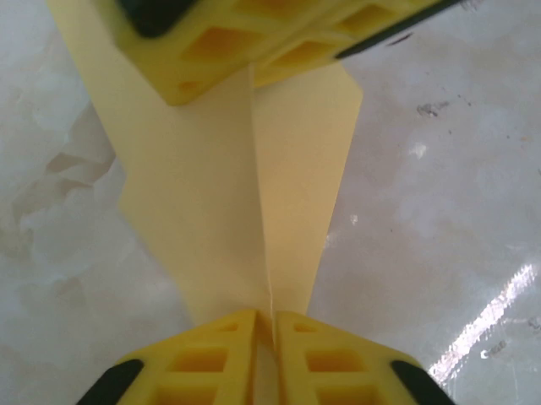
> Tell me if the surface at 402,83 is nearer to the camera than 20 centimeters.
Yes.
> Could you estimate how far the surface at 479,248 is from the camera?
That's 11.3 centimeters.
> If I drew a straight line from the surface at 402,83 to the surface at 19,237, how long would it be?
About 15.6 centimeters, straight-line.
